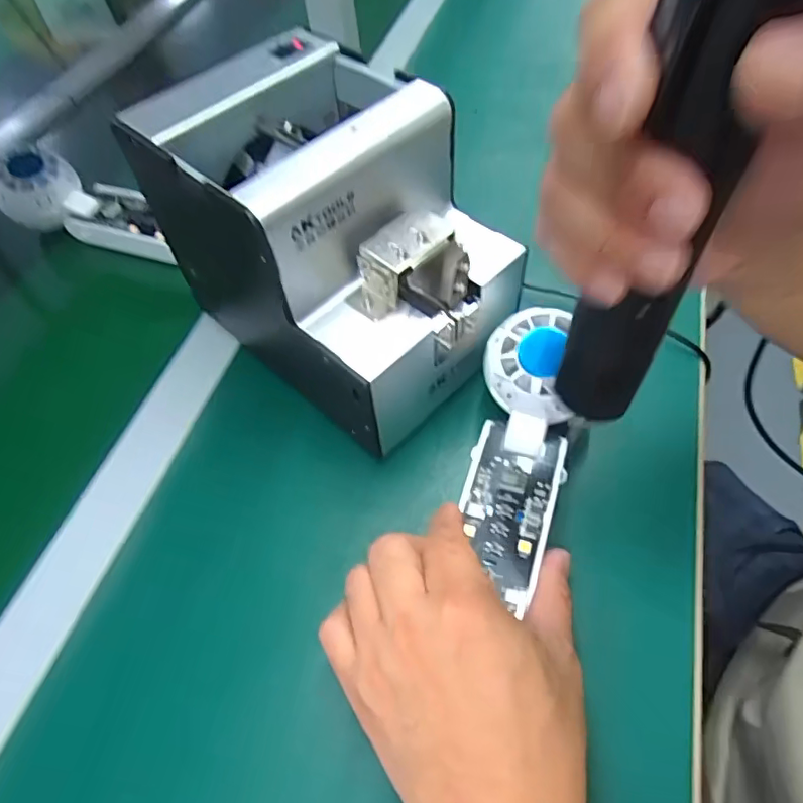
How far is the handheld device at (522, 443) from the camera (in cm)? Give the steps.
Opposite edges: (559, 310), (508, 611)
True size ≈ 15.9 cm
Size in the image = sqrt((559 - 508)^2 + (611 - 310)^2) = 305 px
Focal length ≈ 570 px
Depth = focal length * true size / size in the image = 570 * 15.9 / 305 = 29.7 cm
